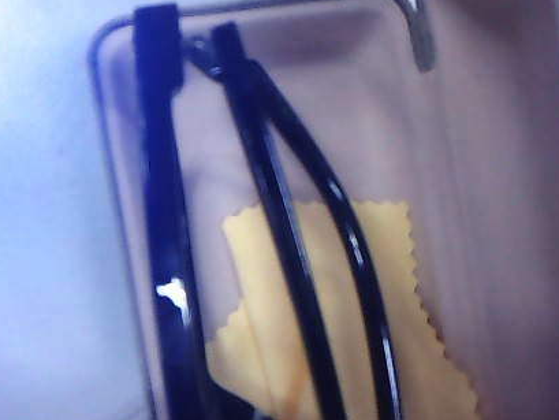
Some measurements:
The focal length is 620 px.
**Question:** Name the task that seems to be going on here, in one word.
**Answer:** Packing

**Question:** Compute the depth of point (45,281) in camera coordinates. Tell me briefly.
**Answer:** Roughly 132 mm from the viewpoint.

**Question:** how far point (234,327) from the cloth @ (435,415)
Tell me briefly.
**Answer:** Around 44 mm, point to point.

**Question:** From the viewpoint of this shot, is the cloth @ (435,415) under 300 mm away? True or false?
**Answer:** True

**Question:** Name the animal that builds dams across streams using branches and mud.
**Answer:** The beaver

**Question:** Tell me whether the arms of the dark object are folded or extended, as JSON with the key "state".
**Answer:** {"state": "folded"}

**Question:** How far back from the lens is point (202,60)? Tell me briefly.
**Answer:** It's about 129 mm away.

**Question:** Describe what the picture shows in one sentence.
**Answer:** A blurry close-up shows dark-framed glasses and a yellow cloth with zigzag edges in a clear, pinkish case.

